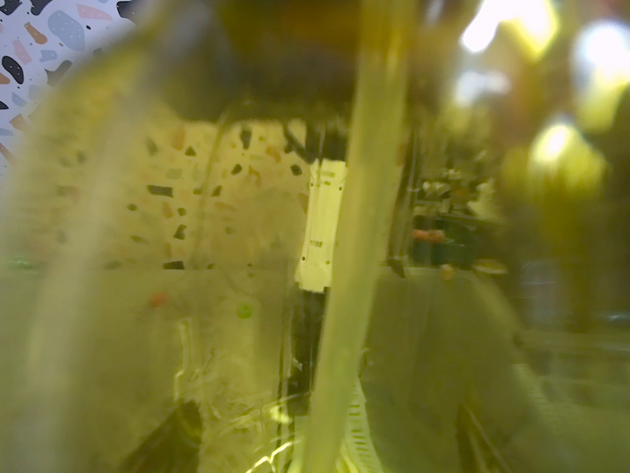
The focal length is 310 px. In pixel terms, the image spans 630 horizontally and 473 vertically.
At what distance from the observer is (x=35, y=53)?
598mm

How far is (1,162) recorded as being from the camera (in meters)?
0.67

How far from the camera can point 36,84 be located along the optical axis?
619mm

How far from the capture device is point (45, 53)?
1.967 ft

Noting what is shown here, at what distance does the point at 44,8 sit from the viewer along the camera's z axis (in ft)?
1.88

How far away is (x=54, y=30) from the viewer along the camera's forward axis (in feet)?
1.92

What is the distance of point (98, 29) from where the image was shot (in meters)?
0.59

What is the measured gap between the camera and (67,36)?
59.2 centimetres
